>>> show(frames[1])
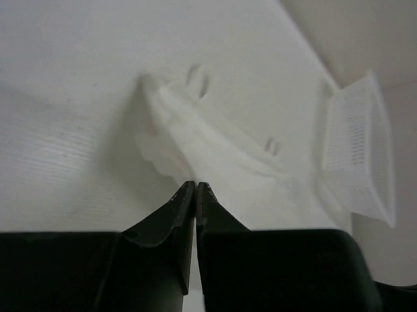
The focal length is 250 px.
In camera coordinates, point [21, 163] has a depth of 17.9 cm.
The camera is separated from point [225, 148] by 34.5 cm.
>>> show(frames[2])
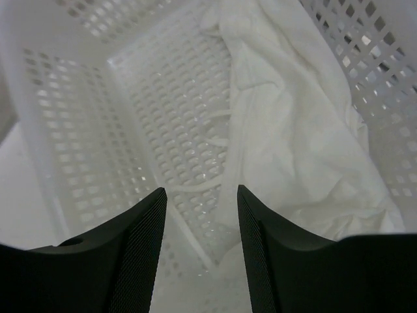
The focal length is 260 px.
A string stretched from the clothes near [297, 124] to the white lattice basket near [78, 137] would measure 19.2 cm.
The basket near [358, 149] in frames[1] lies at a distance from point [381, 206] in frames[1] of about 13.9 cm.
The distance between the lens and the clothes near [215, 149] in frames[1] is 33.0 cm.
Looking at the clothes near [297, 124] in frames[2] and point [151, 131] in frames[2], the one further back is point [151, 131] in frames[2].
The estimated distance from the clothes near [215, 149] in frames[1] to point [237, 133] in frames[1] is 5.9 cm.
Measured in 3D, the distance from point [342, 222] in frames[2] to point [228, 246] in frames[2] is 10.5 cm.
